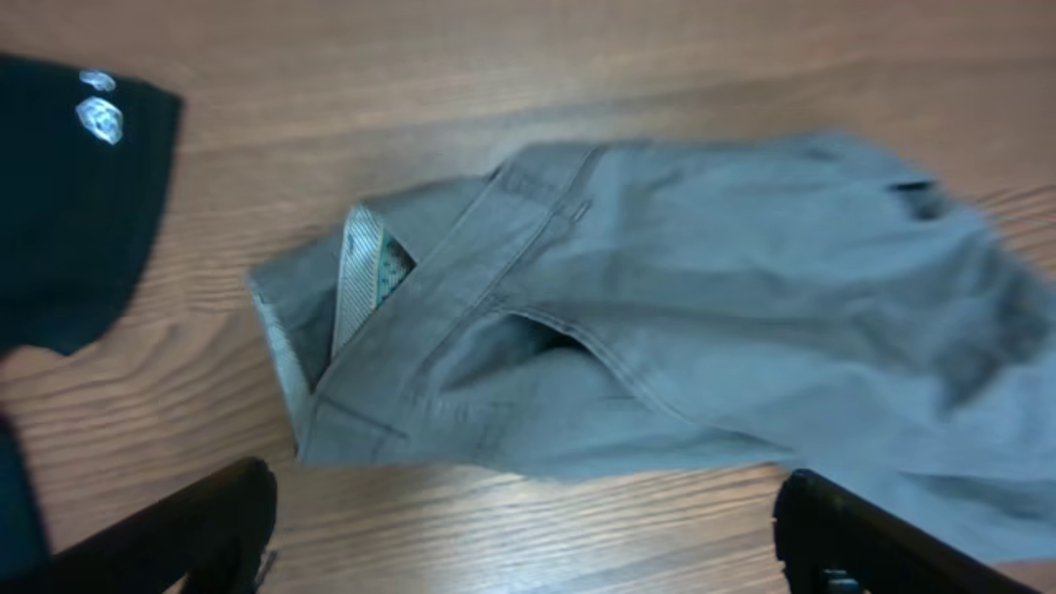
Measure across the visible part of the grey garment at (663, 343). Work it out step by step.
Physical size ≈ 19.8 cm
Opposite edges: (645, 469), (692, 144)
Size in pixels = sqrt((692 - 645)^2 + (469 - 144)^2) = 328 px
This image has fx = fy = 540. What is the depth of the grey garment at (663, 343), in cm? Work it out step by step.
Distance from the camera = focal length * physical size / size in pixels = 540 * 19.8 / 328 = 32.6 cm
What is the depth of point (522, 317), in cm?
30.3
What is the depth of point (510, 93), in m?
0.316
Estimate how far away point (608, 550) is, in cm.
33.0
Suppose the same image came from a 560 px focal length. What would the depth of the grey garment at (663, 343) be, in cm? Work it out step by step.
Distance from the camera = focal length * physical size / size in pixels = 560 * 19.8 / 328 = 33.8 cm
